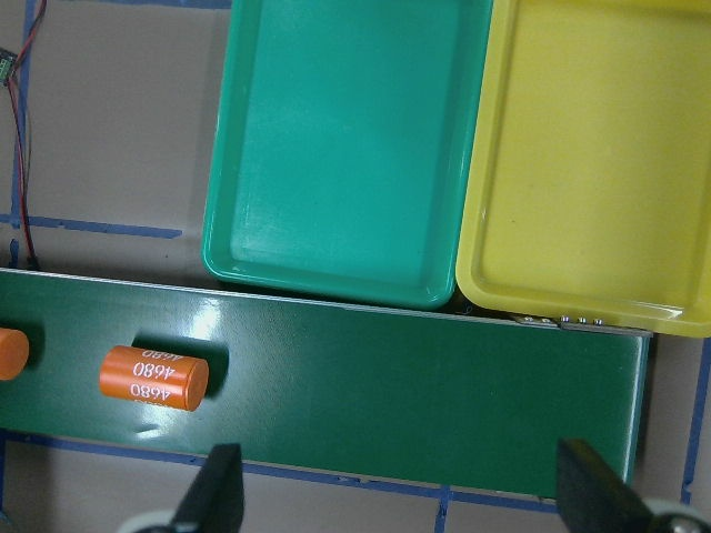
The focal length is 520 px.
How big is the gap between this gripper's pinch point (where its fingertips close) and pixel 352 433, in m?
0.316

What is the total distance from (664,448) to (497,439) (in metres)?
0.198

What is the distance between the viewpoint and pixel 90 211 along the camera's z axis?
54.9 cm

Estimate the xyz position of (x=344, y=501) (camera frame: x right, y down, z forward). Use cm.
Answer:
(-1.3, 24.6, 54.0)

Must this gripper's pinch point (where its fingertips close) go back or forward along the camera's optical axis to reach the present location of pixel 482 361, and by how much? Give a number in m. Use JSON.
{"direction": "forward", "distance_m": 0.291}

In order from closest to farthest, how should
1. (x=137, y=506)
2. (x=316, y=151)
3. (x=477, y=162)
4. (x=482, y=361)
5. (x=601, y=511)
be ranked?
(x=601, y=511), (x=482, y=361), (x=477, y=162), (x=316, y=151), (x=137, y=506)

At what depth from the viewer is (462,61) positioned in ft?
1.671

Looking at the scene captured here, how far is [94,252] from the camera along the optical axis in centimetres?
55.1

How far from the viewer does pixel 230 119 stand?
20.25 inches

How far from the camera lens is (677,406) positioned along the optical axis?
0.512m

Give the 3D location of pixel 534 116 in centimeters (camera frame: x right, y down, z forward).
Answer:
(17.4, -14.8, 50.8)

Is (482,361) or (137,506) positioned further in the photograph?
(137,506)

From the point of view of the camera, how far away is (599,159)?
50.6 cm

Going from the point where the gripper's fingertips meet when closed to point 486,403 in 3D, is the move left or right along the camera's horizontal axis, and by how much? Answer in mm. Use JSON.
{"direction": "right", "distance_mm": 101}

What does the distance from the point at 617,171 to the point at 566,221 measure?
0.069 meters

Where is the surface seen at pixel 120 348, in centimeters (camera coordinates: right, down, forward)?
(-21.3, 7.3, 46.3)

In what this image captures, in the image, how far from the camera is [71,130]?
1.793 ft

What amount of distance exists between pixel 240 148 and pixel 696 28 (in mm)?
460

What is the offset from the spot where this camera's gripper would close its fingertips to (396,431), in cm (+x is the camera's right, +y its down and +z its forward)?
(2.2, 8.9, 29.9)

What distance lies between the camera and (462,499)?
0.531 m

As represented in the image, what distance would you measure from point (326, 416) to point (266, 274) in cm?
15.3

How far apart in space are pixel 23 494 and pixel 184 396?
29.1 centimetres

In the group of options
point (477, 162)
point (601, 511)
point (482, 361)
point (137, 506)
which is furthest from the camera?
point (137, 506)

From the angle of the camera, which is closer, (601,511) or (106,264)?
(601,511)

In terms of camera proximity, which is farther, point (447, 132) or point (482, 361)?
point (447, 132)

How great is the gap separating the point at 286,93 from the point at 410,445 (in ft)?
1.183

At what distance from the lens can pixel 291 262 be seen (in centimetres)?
53.1
